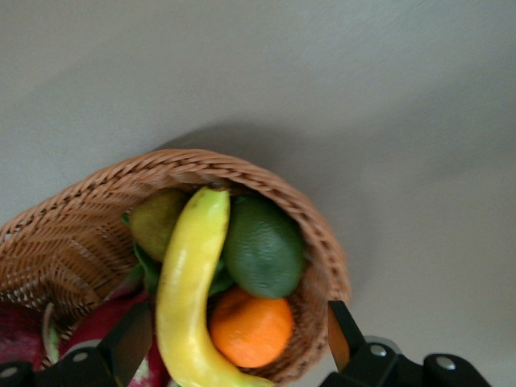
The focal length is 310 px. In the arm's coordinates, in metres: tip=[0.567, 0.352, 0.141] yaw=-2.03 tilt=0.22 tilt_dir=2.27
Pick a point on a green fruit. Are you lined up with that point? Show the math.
Green fruit: at (264, 245)
Where the gripper would land: (252, 248)
Error right in the picture ~ 0.009 m
Error up in the picture ~ 0.002 m
Picture right, in the arm's axes = (cos(yaw), sin(yaw)) = (cos(-2.03), sin(-2.03)) = (-0.443, -0.896)
Picture up, in the arm's axes = (-sin(yaw), cos(yaw)) = (0.896, -0.443)
Move = error right * picture right + error up * picture up = 0.009 * (-0.443, -0.896) + 0.002 * (0.896, -0.443) = (-0.002, -0.009) m
New position = tip + move = (0.567, 0.352) + (-0.002, -0.009) = (0.565, 0.343) m
Distance to move = sqrt((-0.002)**2 + (-0.009)**2) = 0.009 m
Lined up (within 0.02 m)? 0.009 < 0.02, so yes
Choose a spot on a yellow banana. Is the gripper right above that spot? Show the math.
Yellow banana: at (194, 363)
Where the gripper would land: (252, 248)
Error right in the picture ~ -0.042 m
Error up in the picture ~ -0.083 m
Picture right, in the arm's axes = (cos(yaw), sin(yaw)) = (cos(-2.03), sin(-2.03)) = (-0.443, -0.896)
Picture up, in the arm's axes = (-sin(yaw), cos(yaw)) = (0.896, -0.443)
Move = error right * picture right + error up * picture up = -0.042 * (-0.443, -0.896) + (-0.083) * (0.896, -0.443) = (-0.056, 0.074) m
New position = tip + move = (0.567, 0.352) + (-0.056, 0.074) = (0.511, 0.426) m
Distance to move = sqrt((-0.056)**2 + 0.074**2) = 0.093 m
Lined up (within 0.02 m)? 0.093 >= 0.02, so no
